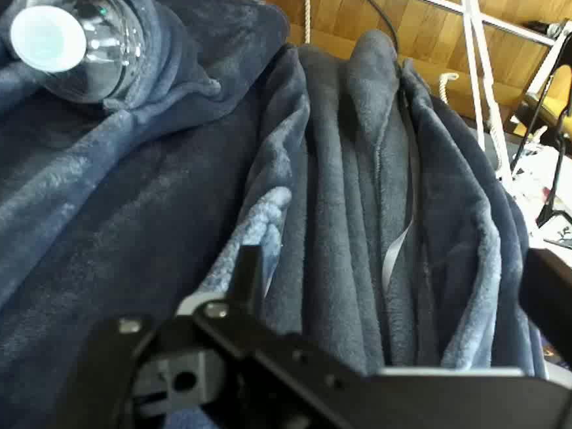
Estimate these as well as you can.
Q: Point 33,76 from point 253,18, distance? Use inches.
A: I'd say 15 inches.
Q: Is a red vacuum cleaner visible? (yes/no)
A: no
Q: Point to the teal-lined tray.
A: I'd need a view that shows the teal-lined tray, and this one doesn't.
